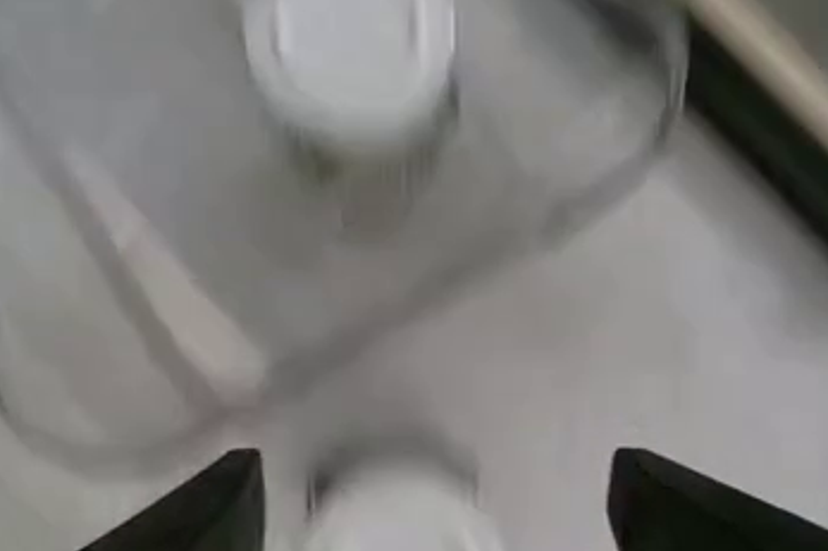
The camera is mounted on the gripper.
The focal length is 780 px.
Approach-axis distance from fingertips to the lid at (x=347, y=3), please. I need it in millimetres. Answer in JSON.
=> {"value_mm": 79}
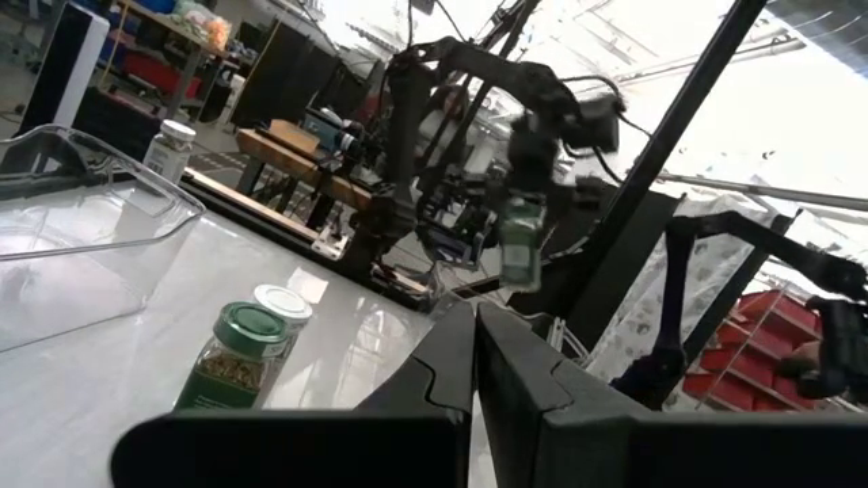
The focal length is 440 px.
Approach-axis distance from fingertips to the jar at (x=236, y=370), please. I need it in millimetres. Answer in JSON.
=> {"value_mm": 125}
